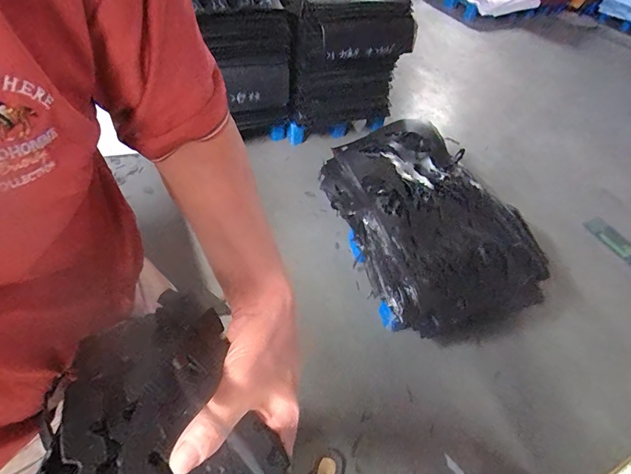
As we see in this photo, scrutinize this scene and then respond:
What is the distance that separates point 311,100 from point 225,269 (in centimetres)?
180.0

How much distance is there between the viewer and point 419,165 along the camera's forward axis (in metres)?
1.498

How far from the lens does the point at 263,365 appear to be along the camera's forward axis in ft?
0.836

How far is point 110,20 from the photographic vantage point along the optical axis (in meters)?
0.211

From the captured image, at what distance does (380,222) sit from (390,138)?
1.506 ft

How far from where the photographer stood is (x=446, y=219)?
134.2 centimetres

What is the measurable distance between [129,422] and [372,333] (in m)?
1.193

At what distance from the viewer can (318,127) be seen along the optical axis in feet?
6.797

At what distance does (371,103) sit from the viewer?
6.902 ft

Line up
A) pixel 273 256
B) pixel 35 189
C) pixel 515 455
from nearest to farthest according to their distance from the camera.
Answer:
pixel 35 189
pixel 273 256
pixel 515 455

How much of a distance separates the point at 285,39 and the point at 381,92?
2.001 feet

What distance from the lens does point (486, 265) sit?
126.0 centimetres

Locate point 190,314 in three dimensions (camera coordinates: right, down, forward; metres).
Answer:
(-0.106, 0.066, 0.313)

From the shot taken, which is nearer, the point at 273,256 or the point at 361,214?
the point at 273,256

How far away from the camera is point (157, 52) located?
24.8 centimetres

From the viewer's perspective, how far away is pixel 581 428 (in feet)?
4.001

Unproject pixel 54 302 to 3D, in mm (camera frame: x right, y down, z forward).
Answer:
(-176, 44, 248)

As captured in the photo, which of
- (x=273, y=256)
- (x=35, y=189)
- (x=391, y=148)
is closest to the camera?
(x=35, y=189)

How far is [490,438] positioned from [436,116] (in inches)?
70.79

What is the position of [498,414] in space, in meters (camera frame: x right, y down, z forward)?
(0.639, 0.616, 1.281)

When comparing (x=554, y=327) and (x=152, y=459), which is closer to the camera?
(x=152, y=459)

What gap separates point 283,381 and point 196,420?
6.3 centimetres
